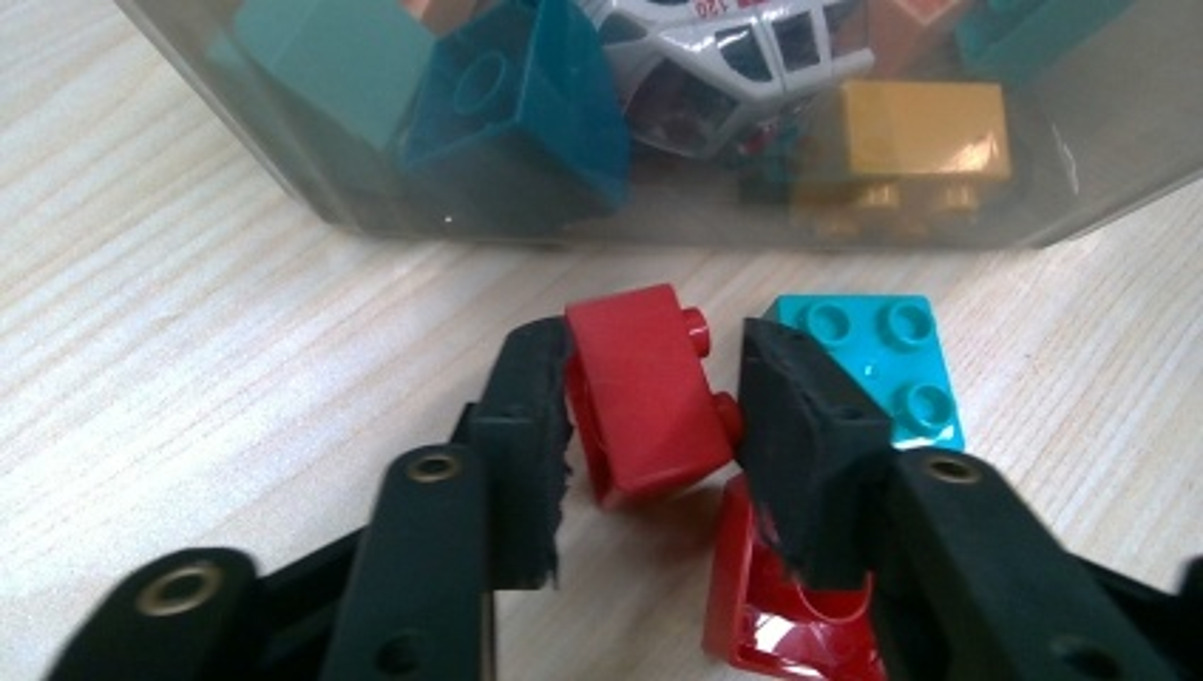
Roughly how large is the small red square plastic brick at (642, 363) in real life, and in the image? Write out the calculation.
Actual size: about 3.3 cm
Endpoints: (624, 293), (676, 488)
Size in the image = sqrt((676 - 624)^2 + (488 - 293)^2) = 202 px
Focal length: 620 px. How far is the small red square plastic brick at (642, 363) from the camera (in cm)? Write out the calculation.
Distance = focal length * actual size / size in the image = 620 * 3.3 / 202 = 10.1 cm
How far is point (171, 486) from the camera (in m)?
0.117
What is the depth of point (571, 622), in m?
0.114
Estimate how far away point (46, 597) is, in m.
0.109
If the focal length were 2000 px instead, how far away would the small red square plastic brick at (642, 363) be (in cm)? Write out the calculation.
Distance = focal length * actual size / size in the image = 2000 * 3.3 / 202 = 32.7 cm
